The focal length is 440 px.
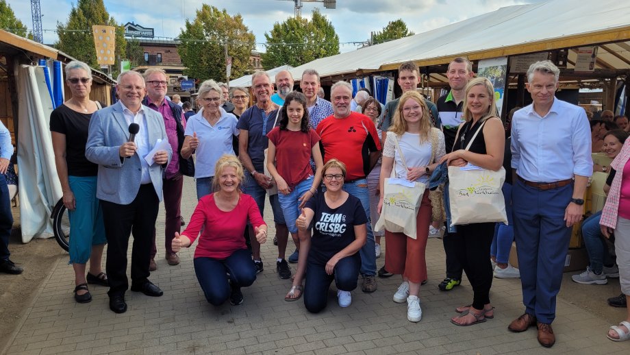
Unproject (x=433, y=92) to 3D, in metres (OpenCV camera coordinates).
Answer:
(4.56, -3.26, 17.08)

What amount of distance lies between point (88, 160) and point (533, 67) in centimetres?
356

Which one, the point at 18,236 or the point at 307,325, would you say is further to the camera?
the point at 18,236

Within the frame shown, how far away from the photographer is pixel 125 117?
369 centimetres

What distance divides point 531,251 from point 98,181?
347 centimetres

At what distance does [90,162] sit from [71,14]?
159 ft

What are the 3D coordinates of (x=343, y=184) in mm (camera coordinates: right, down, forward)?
(256, 59, 3990)

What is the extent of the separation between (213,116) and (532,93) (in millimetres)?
2882

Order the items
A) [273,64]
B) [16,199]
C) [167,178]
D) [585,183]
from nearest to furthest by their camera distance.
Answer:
[585,183] → [167,178] → [16,199] → [273,64]

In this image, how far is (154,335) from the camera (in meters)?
3.32

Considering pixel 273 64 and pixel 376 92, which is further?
pixel 273 64

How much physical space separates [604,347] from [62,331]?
3.99 metres

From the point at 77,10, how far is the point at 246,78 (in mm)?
31173

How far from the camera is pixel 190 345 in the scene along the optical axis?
317 cm

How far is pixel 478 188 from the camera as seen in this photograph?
10.3 feet

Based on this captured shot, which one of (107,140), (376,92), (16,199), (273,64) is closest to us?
(107,140)

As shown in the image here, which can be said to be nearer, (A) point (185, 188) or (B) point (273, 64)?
(A) point (185, 188)

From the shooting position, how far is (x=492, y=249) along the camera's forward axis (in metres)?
4.84

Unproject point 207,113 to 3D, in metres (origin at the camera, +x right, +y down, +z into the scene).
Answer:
(-1.07, -0.64, 4.43)

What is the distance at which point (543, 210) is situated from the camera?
312 cm

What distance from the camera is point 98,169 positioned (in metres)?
3.74

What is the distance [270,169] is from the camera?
4145mm

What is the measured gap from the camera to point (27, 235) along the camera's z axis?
563 cm
